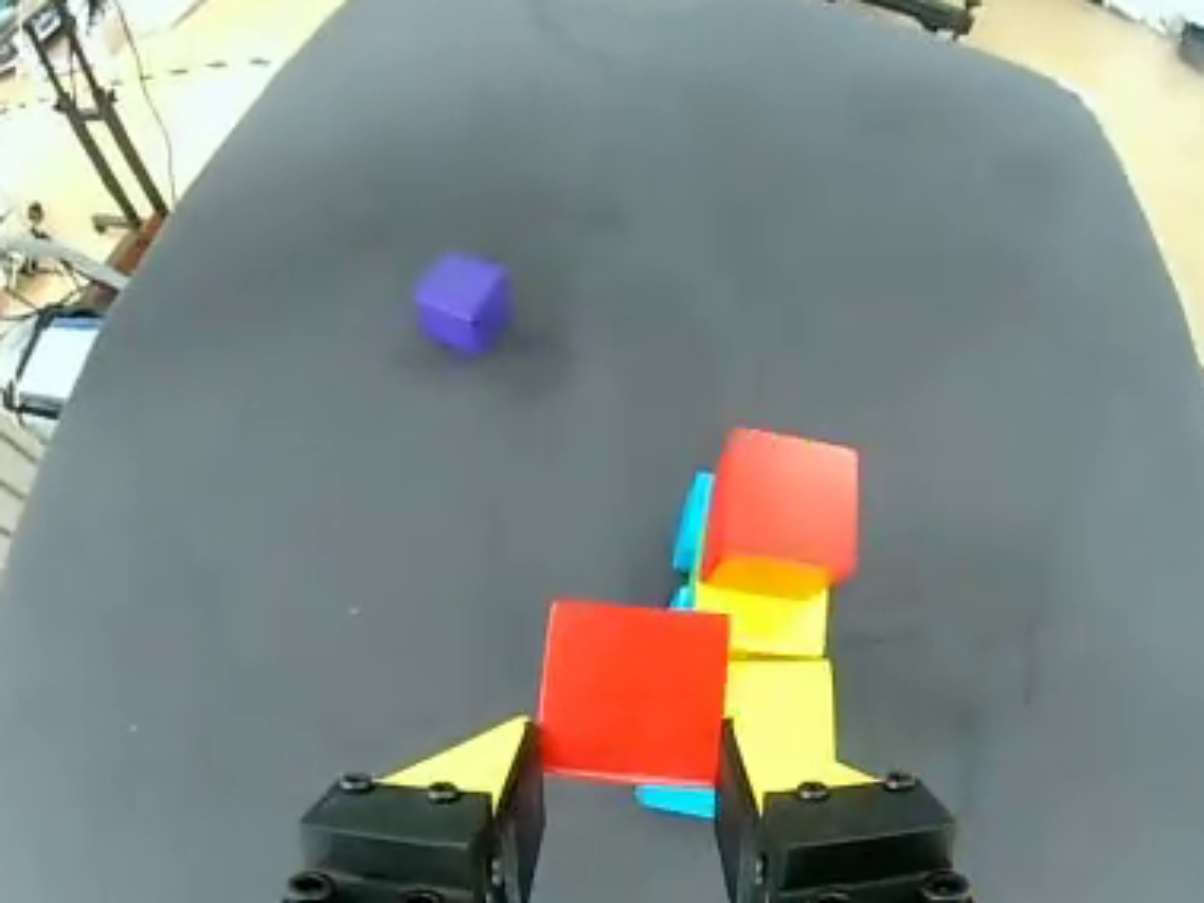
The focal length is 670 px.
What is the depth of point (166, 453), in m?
0.255
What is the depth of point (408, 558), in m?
0.250
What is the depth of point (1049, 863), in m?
0.218
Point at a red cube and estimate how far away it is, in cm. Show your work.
Location: (636, 685)
Endpoints: (540, 687), (723, 703)
Apparent span = √((723 − 540)² + (703 − 687)²) = 184 px
True span ≈ 3.0 cm
Depth = focal length × true span / apparent span = 670 × 3.0 / 184 = 10.9 cm
